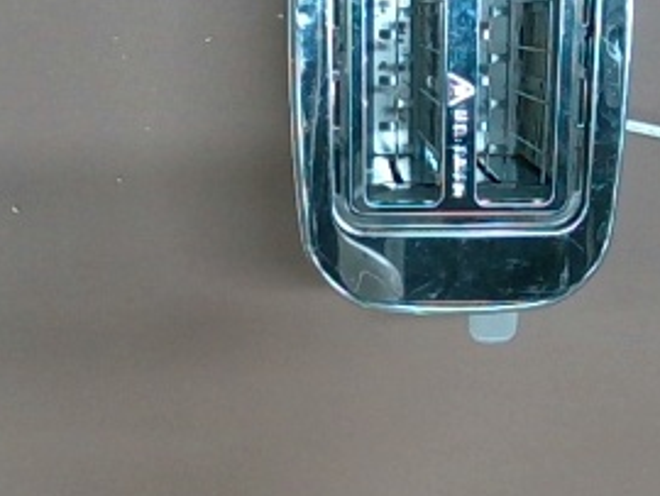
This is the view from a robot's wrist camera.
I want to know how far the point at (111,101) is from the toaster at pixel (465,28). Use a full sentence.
Taking depth into account, the point at (111,101) and the toaster at pixel (465,28) are 27.4 cm apart.

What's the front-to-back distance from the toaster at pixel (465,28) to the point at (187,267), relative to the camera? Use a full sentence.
Compared with the toaster at pixel (465,28), the point at (187,267) is farther from the lens by 21.2 cm.

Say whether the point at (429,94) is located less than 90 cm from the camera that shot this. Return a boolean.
True

